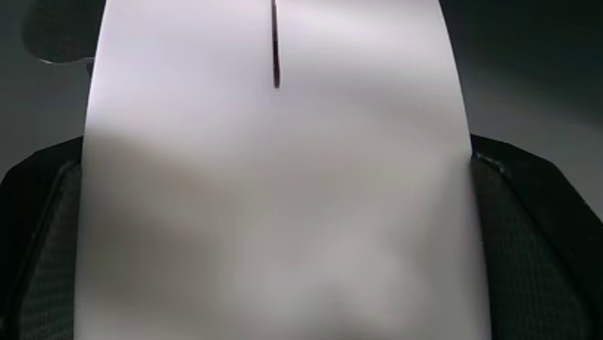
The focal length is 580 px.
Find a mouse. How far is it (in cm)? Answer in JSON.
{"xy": [280, 268], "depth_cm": 7.7}
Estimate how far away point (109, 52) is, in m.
0.089
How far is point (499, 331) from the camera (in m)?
0.076
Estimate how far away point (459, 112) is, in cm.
8.5
